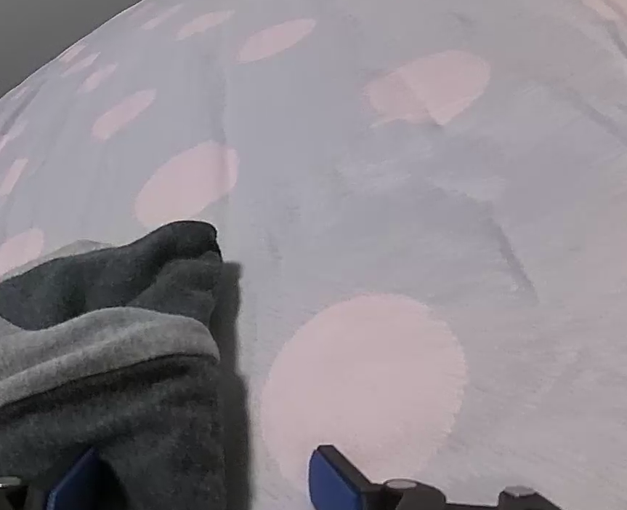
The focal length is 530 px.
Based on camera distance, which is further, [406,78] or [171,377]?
[406,78]

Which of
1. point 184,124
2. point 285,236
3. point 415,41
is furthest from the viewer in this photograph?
point 184,124

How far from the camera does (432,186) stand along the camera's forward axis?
221mm

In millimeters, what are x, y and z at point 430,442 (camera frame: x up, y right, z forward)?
(-51, 34, 145)

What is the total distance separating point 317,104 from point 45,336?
0.212 metres

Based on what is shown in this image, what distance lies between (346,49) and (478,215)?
0.199 metres

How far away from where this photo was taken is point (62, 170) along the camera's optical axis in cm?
42.3

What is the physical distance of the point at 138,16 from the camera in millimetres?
837

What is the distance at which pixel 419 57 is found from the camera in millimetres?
303

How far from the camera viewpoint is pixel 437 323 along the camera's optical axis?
0.568 feet

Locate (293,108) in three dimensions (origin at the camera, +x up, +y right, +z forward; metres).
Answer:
(0.088, -0.009, 0.320)

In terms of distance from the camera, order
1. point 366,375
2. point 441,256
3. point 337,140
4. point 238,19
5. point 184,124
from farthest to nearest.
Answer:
point 238,19, point 184,124, point 337,140, point 441,256, point 366,375

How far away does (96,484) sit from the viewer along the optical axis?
125mm

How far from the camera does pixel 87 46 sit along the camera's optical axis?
33.75 inches

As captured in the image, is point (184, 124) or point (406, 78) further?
point (184, 124)

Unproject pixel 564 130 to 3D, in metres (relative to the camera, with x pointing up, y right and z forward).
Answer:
(0.055, 0.109, 0.212)

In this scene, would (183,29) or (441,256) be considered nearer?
(441,256)

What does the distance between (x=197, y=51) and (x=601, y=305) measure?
44.2 cm

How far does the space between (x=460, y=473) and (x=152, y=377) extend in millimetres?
90

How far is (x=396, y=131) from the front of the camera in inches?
10.21

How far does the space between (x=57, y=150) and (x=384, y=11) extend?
317 millimetres

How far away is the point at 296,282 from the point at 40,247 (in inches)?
8.54

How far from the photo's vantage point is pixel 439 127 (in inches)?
9.75
